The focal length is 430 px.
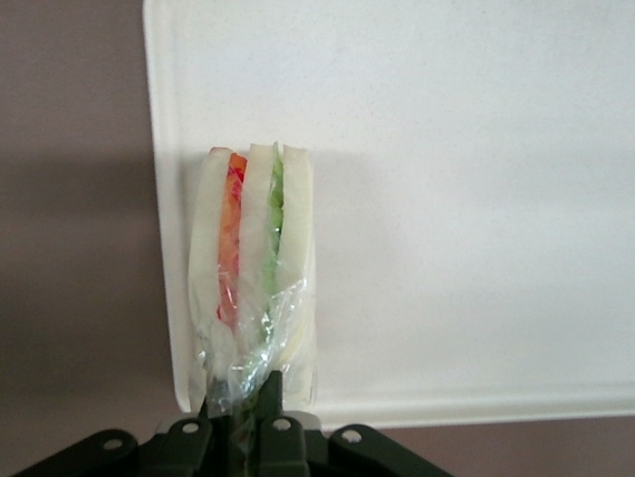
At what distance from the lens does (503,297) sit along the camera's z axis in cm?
27.4

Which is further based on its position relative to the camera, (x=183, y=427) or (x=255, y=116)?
(x=255, y=116)

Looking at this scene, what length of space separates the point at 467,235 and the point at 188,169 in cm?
16.4

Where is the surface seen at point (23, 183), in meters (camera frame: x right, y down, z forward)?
(-0.156, -0.029, 0.225)

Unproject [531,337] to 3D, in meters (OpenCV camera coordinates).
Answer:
(0.140, 0.065, 0.285)

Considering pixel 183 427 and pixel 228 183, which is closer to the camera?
pixel 183 427

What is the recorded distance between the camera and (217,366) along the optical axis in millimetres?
131

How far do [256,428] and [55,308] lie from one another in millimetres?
183

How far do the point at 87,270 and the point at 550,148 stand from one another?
10.71 inches

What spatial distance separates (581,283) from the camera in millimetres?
277

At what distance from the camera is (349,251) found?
0.25 meters

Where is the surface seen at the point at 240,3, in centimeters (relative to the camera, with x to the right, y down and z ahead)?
(-3.7, -11.4, 21.0)

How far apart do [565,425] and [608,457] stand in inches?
2.02

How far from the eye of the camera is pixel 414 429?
0.30m

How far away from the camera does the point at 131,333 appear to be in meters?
0.26

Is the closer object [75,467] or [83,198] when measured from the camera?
[75,467]

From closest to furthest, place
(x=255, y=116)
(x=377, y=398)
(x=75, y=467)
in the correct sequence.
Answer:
(x=75, y=467) < (x=255, y=116) < (x=377, y=398)

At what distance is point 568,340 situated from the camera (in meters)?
0.29

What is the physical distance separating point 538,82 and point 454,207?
79 millimetres

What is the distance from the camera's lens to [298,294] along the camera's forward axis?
0.458 feet

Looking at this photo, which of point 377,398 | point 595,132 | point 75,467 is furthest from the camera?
point 377,398

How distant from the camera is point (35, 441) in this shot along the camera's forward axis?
270 millimetres

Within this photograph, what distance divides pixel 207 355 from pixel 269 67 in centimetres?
15.1
